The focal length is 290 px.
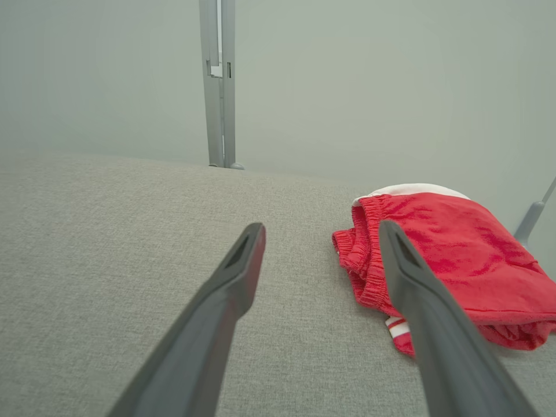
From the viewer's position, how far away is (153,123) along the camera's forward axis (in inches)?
31.10

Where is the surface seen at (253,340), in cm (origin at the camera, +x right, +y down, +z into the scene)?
(-1.8, 10.0, 21.9)

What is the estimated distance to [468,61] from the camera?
0.639 m

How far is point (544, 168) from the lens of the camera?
0.736 m

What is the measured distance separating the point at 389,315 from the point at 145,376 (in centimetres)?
20.8

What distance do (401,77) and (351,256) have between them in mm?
614

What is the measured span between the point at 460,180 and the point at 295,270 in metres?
0.737

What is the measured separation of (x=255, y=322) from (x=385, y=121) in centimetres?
66.7

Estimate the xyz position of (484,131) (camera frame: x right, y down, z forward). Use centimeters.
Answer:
(55.9, -21.1, 71.0)

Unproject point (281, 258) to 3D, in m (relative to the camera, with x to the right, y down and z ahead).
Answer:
(0.004, 0.051, 0.293)

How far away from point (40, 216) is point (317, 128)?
60.7 centimetres

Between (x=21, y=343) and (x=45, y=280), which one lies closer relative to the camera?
(x=21, y=343)

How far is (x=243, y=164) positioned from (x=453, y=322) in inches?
31.40

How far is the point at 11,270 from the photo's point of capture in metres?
0.262

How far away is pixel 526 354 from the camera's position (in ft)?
0.710

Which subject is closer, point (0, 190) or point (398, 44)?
point (0, 190)

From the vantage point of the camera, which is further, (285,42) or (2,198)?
(285,42)

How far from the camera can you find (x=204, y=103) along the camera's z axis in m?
0.753

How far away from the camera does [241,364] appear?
0.205 metres

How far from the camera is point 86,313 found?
23.1 cm

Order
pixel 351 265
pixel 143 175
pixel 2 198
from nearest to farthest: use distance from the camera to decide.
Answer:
pixel 351 265 < pixel 2 198 < pixel 143 175

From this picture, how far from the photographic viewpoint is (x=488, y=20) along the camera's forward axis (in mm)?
593

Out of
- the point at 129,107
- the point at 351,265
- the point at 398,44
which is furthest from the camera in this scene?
the point at 129,107
